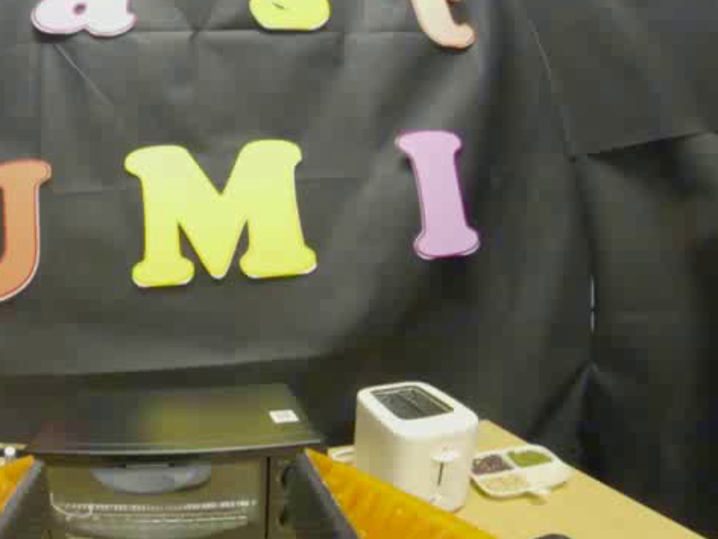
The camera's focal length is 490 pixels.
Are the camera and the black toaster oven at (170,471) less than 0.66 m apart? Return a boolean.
True
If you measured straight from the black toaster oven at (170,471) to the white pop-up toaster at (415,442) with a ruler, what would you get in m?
0.284 m.
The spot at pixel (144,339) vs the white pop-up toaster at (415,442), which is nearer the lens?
The white pop-up toaster at (415,442).
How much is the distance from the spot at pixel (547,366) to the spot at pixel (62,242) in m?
1.098 m.
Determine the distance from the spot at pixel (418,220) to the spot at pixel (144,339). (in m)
0.588 m.
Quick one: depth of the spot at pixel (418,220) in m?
0.989 m.
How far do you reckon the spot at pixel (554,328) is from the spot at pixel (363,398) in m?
0.634 m.
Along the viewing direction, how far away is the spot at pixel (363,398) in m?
0.694 m.
